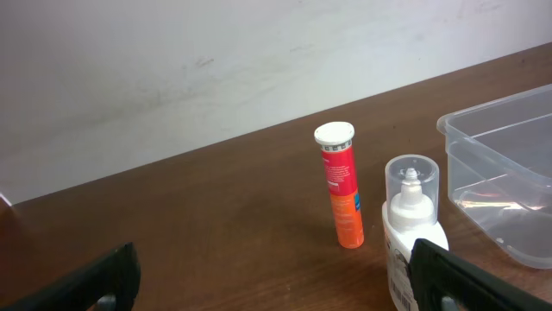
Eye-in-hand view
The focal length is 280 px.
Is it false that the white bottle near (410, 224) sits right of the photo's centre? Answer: no
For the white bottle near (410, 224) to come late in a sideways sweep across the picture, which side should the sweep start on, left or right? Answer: left
